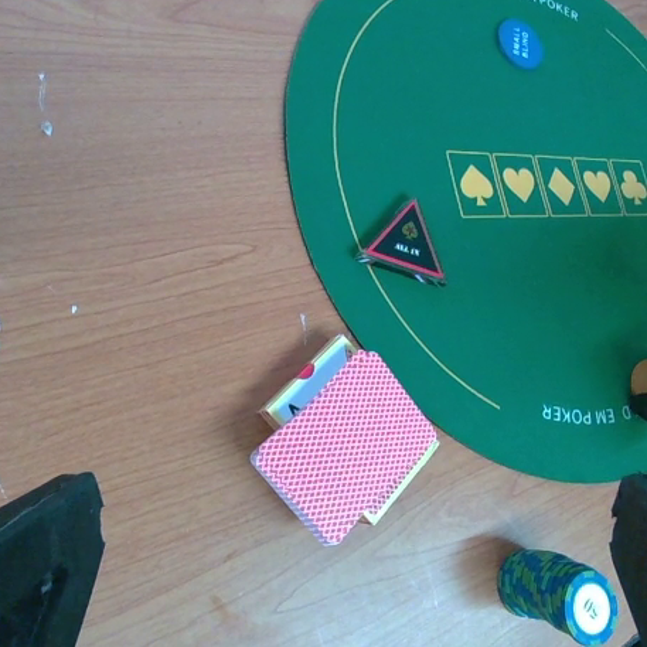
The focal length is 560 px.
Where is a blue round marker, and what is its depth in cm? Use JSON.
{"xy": [520, 44], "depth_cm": 48.6}
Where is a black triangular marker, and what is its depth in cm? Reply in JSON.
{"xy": [404, 247], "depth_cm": 37.5}
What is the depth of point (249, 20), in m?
0.383
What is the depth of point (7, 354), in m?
0.276
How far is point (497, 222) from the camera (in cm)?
42.7
